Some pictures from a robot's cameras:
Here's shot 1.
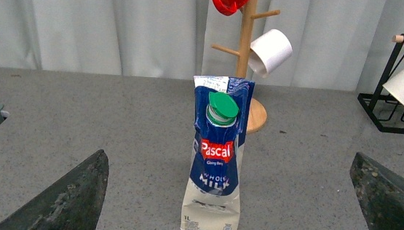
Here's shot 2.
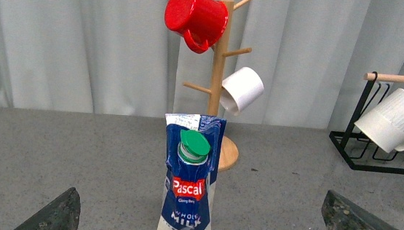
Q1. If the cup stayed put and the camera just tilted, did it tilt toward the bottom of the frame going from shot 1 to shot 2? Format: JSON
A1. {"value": "no"}

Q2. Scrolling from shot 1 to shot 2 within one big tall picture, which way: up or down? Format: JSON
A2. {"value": "up"}

